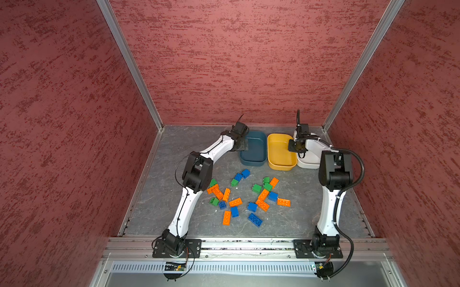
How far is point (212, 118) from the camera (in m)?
1.23
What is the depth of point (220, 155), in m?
0.71
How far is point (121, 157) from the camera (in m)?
0.85
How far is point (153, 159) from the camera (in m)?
1.08
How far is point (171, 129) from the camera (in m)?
1.23
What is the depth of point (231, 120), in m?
1.24
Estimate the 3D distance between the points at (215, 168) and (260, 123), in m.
0.48
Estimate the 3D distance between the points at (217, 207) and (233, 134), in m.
0.39
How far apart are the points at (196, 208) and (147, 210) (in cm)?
24.5
